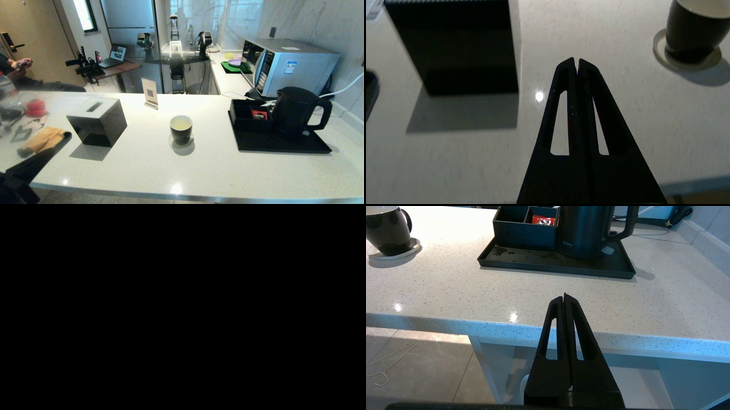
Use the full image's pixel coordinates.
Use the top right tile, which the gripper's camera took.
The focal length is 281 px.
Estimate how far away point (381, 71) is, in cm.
42.2
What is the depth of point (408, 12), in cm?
27.4
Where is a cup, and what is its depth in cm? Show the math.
Position in the image: (701, 28)
Edges: (668, 14), (727, 33)
Size in pixels = √((727 - 668)² + (33 - 14)²) = 62 px
True size ≈ 8.6 cm
Distance from the camera = focal length × true size / size in pixels = 281 × 8.6 / 62 = 39.0 cm
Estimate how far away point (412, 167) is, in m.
0.313
